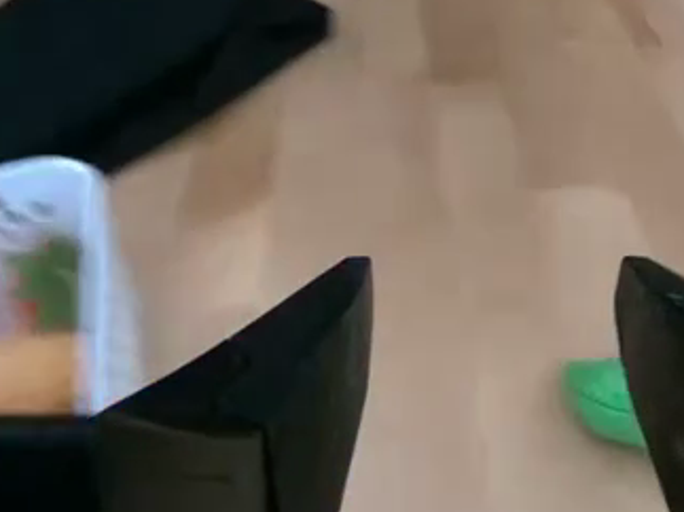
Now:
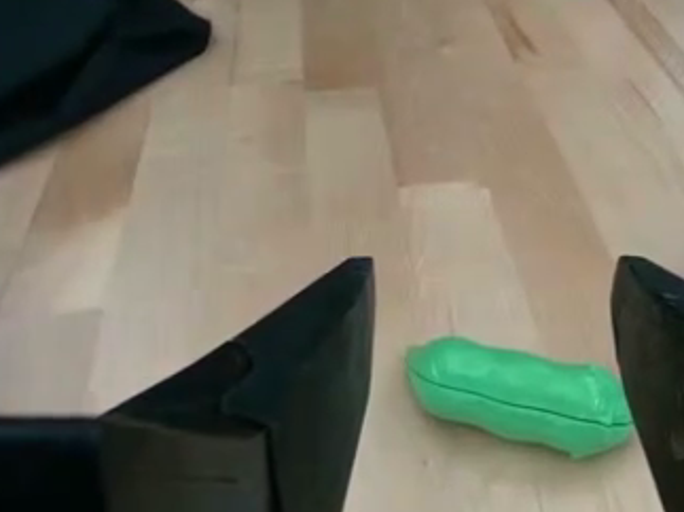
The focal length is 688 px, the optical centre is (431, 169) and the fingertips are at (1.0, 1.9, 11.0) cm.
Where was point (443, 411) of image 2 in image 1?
[611, 432]
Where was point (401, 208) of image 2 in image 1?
[540, 214]
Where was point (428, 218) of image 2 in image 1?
[568, 226]
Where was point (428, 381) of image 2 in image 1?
[593, 401]
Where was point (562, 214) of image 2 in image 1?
out of view
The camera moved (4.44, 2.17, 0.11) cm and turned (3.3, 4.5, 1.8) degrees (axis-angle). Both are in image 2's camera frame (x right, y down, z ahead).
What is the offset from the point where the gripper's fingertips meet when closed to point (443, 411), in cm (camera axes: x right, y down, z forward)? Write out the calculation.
In image 1: (611, 432)
Lens distortion: small
With the camera's turn undone = (611, 432) rotated by (-3.3, -4.5, -1.8) degrees = (567, 468)
Shift in x = 567 − 443 = 124 px
Pixels from centre = 567 − 431 = 136 px
Depth = (focal length × move right − pixels from centre × move ahead) ÷ shift = (688 × 4.44 − 136 × 0.11) ÷ 124 = (3054.72 − 14.96) ÷ 124 = 3039.76 ÷ 124 = 24.5 cm
Right of the camera = (x − centre x) × depth ÷ focal length = (443 − 431) × 24.5 ÷ 688 = 0.4 cm
Down from the camera = (y − centre y) × depth ÷ focal length = (411 − 169) × 24.5 ÷ 688 = 8.6 cm
Offset = (right, down, depth) − fingertips = (0.4, 8.6, 24.5) − (1.0, 1.9, 11.0) = (-0.6, 6.7, 13.5) cm
Between the fingers? no
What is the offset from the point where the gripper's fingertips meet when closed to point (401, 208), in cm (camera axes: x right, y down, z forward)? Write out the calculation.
In image 1: (540, 214)
Lens distortion: small
With the camera's turn undone = (540, 214) rotated by (-3.3, -4.5, -1.8) degrees = (488, 251)
Shift in x = 488 − 401 = 87 px
Pixels from centre = 488 − 431 = 57 px
Depth = (focal length × move right − pixels from centre × move ahead) ÷ shift = (688 × 4.44 − 57 × 0.11) ÷ 87 = (3054.72 − 6.27) ÷ 87 = 3048.45 ÷ 87 = 35.0 cm
Right of the camera = (x − centre x) × depth ÷ focal length = (401 − 431) × 35.0 ÷ 688 = -1.5 cm
Down from the camera = (y − centre y) × depth ÷ focal length = (208 − 169) × 35.0 ÷ 688 = 2.0 cm
Offset = (right, down, depth) − fingertips = (-1.5, 2.0, 35.0) − (1.0, 1.9, 11.0) = (-2.5, 0.1, 24.0) cm
Between the fingers? no
